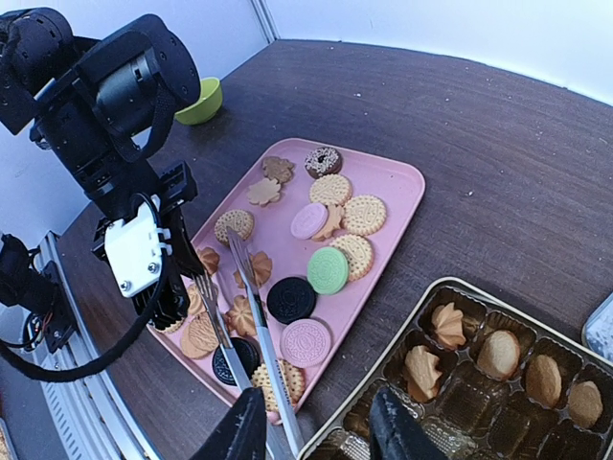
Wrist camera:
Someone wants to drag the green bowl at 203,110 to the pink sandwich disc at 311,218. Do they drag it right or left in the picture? Right.
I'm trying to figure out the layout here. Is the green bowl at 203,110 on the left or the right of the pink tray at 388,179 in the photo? Left.
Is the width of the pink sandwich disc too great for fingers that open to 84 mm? No.
